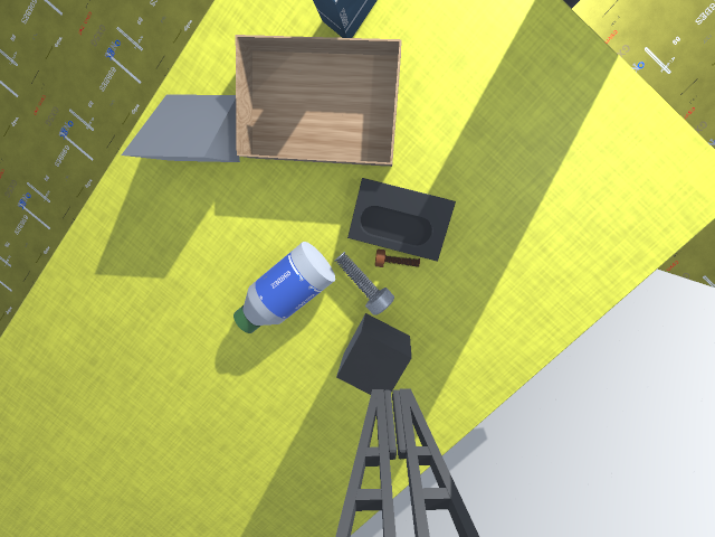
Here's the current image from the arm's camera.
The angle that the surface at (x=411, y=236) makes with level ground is 1°.
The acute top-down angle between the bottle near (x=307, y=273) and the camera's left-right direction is 39°.
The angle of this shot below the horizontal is 76°.
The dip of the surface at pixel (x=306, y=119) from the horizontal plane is 0°.
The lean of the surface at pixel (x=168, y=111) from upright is 41°.
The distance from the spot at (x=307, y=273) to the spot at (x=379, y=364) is 11.6 cm.
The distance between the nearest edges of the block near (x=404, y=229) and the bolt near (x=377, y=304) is 1.6 cm.
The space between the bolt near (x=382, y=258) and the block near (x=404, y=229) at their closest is 0.4 cm.
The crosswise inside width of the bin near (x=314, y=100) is 10.2 cm.
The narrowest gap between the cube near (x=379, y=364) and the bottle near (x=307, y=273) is 5.3 cm.
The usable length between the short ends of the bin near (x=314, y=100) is 14.7 cm.
